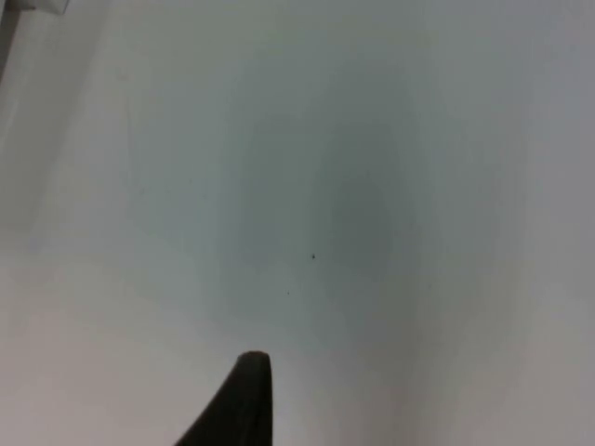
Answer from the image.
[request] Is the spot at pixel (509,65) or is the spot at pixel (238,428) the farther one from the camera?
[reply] The spot at pixel (509,65)
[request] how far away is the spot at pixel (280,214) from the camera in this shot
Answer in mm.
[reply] 348 mm
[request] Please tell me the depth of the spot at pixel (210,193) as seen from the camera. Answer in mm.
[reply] 351 mm
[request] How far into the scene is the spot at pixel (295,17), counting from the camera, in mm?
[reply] 372 mm
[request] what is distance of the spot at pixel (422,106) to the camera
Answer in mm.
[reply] 360 mm
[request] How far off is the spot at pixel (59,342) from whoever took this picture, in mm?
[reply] 335 mm
